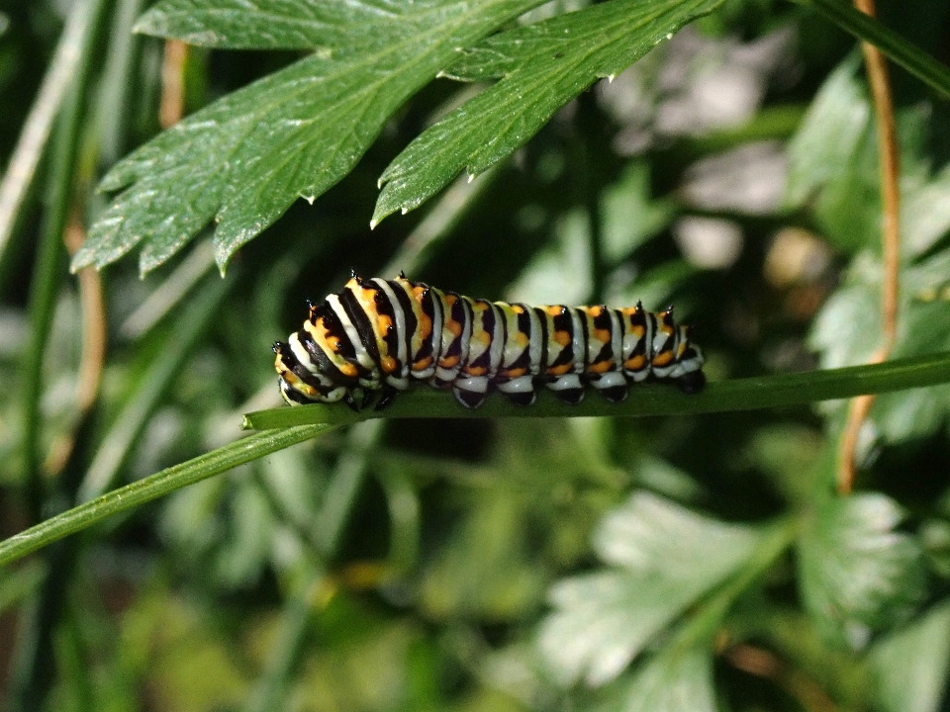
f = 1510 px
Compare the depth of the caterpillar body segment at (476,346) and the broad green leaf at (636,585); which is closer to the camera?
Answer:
The caterpillar body segment.
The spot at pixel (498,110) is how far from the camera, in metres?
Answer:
That's 0.090 metres.
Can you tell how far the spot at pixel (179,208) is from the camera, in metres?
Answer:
Depth: 0.095 metres.
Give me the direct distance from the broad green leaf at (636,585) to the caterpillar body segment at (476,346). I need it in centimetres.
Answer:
Straight line: 4.2 centimetres.
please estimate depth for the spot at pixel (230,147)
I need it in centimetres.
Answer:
9.7 centimetres from the camera.
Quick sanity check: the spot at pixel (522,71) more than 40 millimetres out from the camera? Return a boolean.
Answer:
true
